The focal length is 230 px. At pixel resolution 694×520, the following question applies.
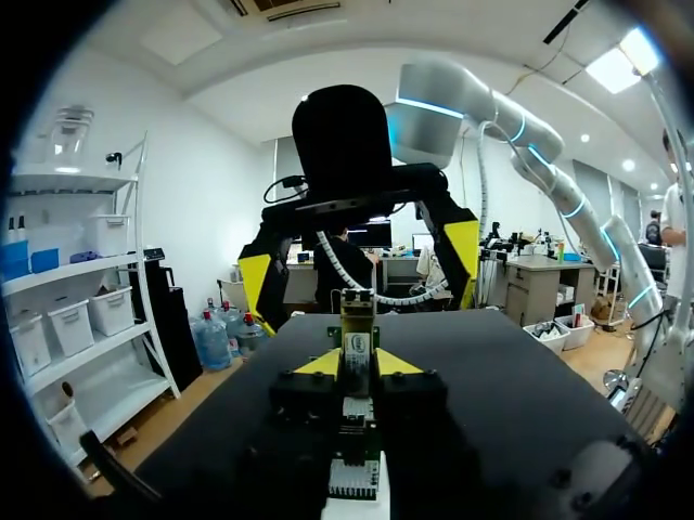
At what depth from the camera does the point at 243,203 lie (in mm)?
2680

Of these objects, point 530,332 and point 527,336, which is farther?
point 530,332

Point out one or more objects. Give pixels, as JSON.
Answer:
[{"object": "module", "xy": [357, 326]}]

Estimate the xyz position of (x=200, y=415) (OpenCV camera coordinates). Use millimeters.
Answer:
(-245, 234, 231)

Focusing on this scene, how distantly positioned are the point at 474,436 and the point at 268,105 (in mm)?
2874

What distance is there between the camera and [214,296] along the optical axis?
6.878 ft

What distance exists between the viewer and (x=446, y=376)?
36.3cm

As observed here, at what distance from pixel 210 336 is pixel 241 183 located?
2047 millimetres

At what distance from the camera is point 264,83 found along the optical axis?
4.944 ft

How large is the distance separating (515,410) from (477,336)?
278 mm

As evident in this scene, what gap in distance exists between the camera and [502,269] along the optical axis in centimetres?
193.4

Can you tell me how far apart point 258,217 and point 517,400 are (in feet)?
11.226

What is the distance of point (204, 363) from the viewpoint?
55.71 inches

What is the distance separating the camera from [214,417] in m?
0.237

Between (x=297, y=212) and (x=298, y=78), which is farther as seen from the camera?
(x=298, y=78)

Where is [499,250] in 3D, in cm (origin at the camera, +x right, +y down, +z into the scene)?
(143.0, -14.2, 198.2)

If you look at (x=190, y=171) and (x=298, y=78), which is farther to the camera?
(x=190, y=171)

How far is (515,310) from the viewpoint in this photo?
5.578 ft
